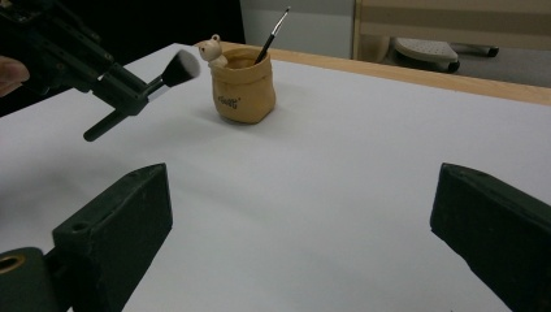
**Question:** Estimate the camera's range to the spot at pixel x=98, y=109.
**Answer:** 0.455 m or so.

**Question:** Distance between the spot at pixel x=98, y=109 and the spot at pixel x=46, y=38 please
**Answer:** ~0.251 m

**Question:** Give me the range from the camera to the spot at pixel x=241, y=276.
**Answer:** The spot at pixel x=241, y=276 sits about 0.213 m away.

**Question:** Say how far the spot at pixel x=356, y=82 is from the spot at pixel x=241, y=276.
**Answer:** Roughly 0.333 m in a straight line.

